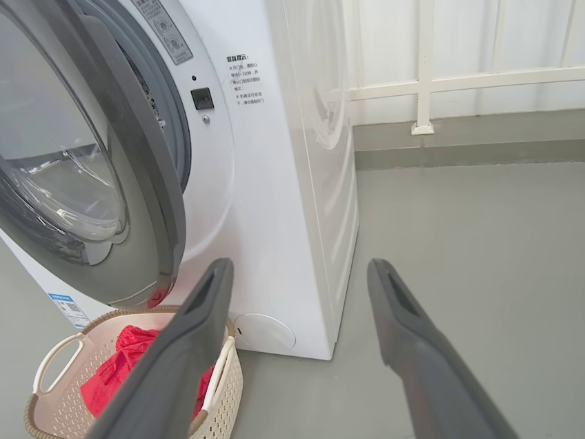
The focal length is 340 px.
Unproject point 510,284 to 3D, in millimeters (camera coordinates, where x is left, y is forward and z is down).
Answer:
(-383, 599, 115)

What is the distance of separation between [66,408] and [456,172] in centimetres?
99.0

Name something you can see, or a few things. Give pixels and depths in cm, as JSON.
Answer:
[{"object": "low grey kerb", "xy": [537, 147], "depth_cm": 87.1}, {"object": "white railing", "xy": [503, 78], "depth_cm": 88.7}]

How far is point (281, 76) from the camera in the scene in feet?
0.993

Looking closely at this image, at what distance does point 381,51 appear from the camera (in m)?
0.912

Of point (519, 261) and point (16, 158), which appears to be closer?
point (16, 158)

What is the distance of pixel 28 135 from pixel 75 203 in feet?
0.342

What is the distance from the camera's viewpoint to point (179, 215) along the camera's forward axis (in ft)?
0.951

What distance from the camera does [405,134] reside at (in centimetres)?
98.6

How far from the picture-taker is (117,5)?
30.8 centimetres

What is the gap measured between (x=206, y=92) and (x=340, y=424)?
44.7 centimetres

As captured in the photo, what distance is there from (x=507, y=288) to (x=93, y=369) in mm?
703

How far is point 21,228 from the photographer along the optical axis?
1.561 feet

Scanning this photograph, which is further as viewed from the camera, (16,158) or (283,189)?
(16,158)

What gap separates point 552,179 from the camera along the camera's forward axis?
830 millimetres

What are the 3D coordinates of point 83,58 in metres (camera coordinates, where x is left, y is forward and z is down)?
(0.135, 0.213, -0.105)

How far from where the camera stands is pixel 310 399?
49.6 centimetres

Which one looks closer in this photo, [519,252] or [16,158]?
[16,158]
